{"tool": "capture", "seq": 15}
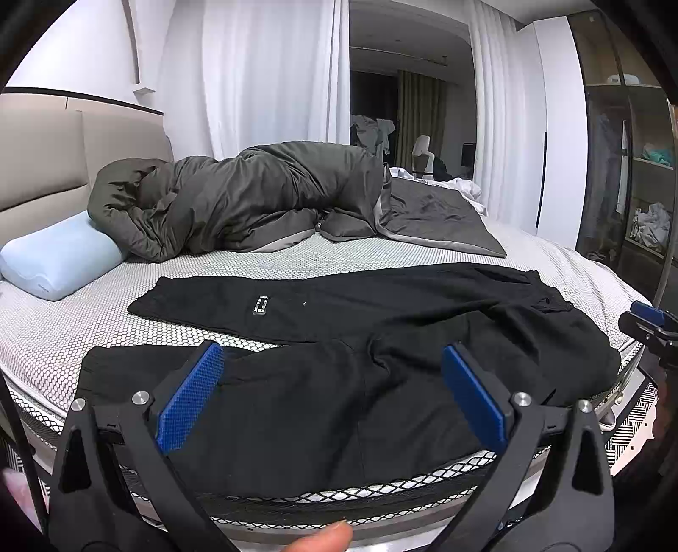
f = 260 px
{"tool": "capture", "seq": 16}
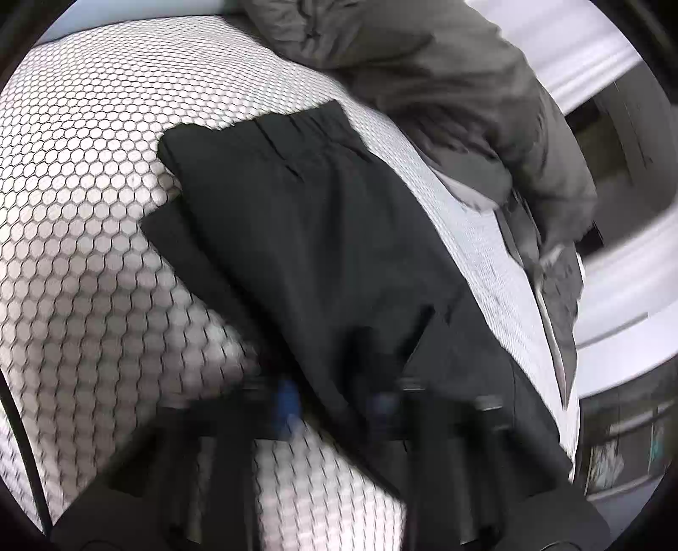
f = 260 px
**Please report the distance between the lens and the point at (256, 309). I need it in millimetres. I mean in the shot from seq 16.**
104 millimetres

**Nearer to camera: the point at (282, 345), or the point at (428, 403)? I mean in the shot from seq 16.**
the point at (428, 403)

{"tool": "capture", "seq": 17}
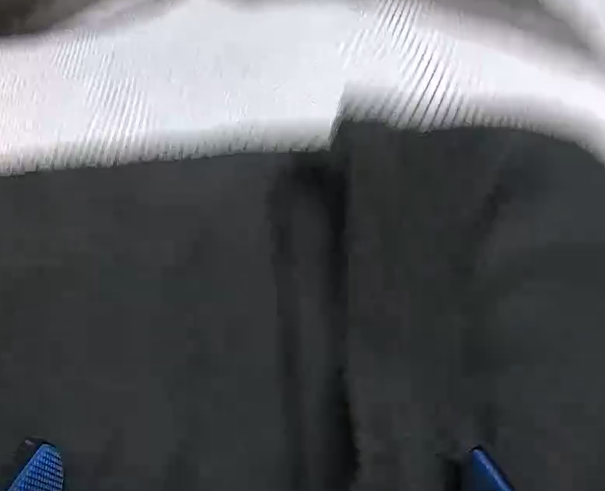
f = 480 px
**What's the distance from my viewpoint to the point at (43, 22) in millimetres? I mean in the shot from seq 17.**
482 millimetres

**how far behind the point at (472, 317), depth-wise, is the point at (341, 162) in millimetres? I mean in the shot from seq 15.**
644 millimetres

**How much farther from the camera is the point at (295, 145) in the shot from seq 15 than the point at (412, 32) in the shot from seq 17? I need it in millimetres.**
458 millimetres

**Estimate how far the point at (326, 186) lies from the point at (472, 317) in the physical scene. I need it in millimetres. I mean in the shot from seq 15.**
820 millimetres

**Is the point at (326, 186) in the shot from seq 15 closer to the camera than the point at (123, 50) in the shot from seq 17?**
no

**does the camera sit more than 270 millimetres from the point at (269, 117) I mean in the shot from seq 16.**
no

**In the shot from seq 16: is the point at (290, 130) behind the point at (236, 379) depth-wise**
yes

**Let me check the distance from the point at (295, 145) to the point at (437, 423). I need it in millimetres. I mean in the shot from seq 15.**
1147 millimetres

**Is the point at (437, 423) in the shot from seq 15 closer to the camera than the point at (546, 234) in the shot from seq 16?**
yes

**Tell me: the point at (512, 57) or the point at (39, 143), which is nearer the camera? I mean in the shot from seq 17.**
the point at (39, 143)

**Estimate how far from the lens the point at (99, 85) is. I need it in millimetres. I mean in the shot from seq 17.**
393 millimetres

